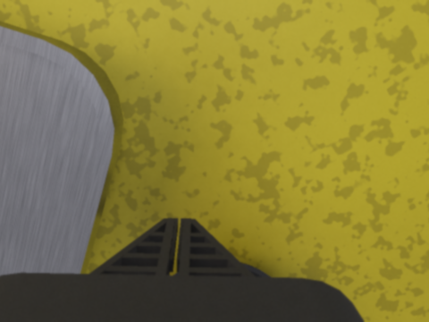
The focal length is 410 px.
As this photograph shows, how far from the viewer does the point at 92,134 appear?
23.9cm

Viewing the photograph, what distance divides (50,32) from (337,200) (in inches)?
7.82

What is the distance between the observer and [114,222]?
10.19 inches

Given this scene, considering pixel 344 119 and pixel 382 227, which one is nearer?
pixel 344 119

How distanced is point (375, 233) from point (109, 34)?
0.670 feet

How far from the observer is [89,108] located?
0.771 feet

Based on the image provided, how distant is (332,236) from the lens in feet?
0.87

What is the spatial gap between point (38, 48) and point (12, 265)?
0.15 meters

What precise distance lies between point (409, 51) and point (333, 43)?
0.140 feet

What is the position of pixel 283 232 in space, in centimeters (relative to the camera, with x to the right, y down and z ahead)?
(4.4, 4.6, 26.4)

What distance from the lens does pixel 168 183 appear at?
0.25 meters

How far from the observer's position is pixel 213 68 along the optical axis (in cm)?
23.4

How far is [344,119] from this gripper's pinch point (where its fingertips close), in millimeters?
132

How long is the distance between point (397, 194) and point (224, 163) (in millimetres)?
109

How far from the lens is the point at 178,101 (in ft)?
0.78

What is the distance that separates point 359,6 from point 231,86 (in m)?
0.08

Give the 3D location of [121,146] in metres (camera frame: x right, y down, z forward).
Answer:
(-0.057, -0.009, 0.245)

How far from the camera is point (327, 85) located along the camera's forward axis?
0.784 feet

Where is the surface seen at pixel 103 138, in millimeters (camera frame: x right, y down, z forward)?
(-60, -12, 216)

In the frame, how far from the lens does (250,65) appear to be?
0.23m

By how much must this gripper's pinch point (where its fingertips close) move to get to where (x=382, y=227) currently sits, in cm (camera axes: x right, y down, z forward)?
(12.0, 1.7, 10.3)
